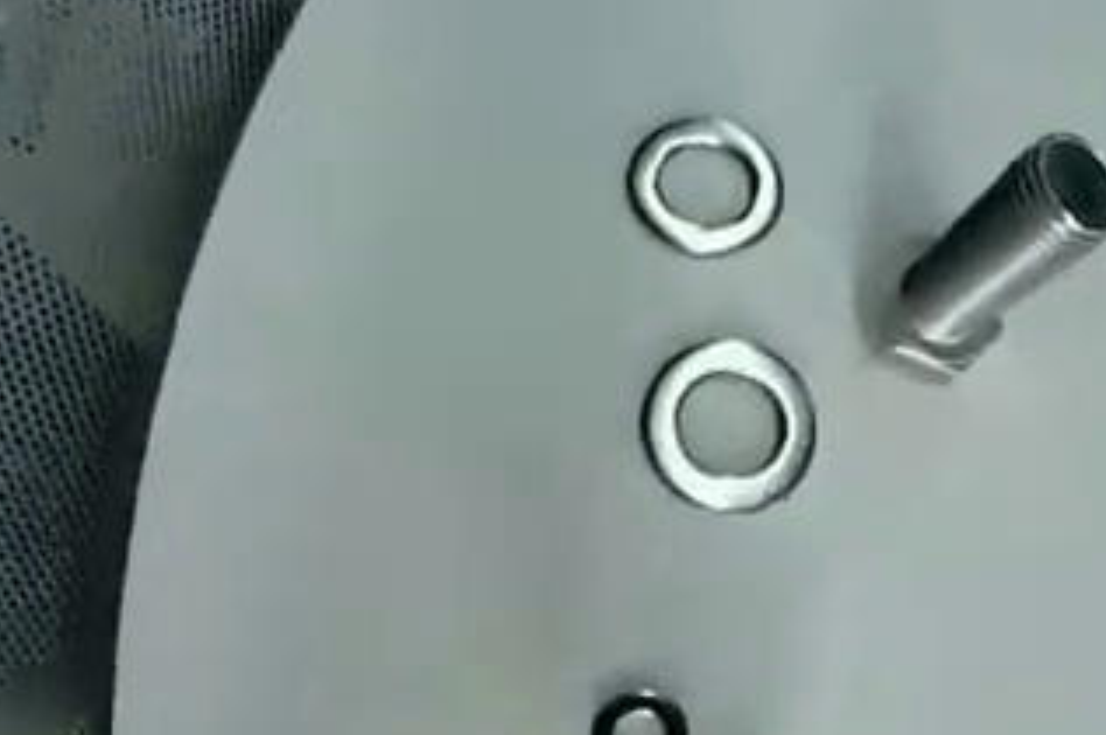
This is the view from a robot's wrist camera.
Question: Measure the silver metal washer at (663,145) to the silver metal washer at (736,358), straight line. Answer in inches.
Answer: 2.2 in

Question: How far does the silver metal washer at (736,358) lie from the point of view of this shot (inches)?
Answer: 6.1 in

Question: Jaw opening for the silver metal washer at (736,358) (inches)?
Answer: 1.4 in

